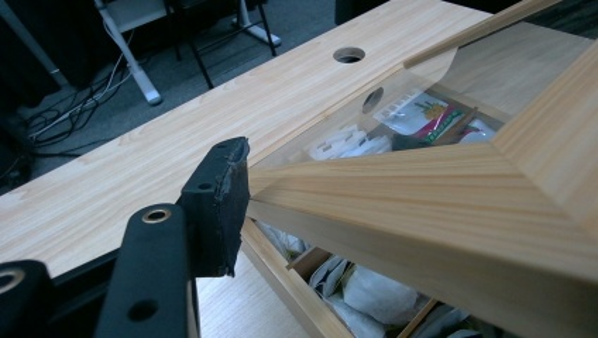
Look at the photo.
If you stretched a string from the surface at <294, 290> straight to the surface at <260, 96>, how long would it be in centimeters? Reply in plain English.
Going straight from the surface at <294, 290> to the surface at <260, 96> covers 31.5 cm.
How far from the surface at <62, 37> is the surface at <240, 31> in centimeters? Reply in plain English.
The distance from the surface at <240, 31> to the surface at <62, 37> is 98.0 cm.
What's the as-the-crow-flies distance from the surface at <137, 324> to the surface at <505, 110> in centimeters? Reply in plain English.
A string stretched from the surface at <137, 324> to the surface at <505, 110> would measure 29.6 cm.
Given 30 cm, is the surface at <294, 290> nearer the camera than that?
yes
I want to know how far the surface at <505, 110> is from the camera. Use centimeters. Reply in plain English.
Relative to the camera, the surface at <505, 110> sits at a depth of 25.5 cm.
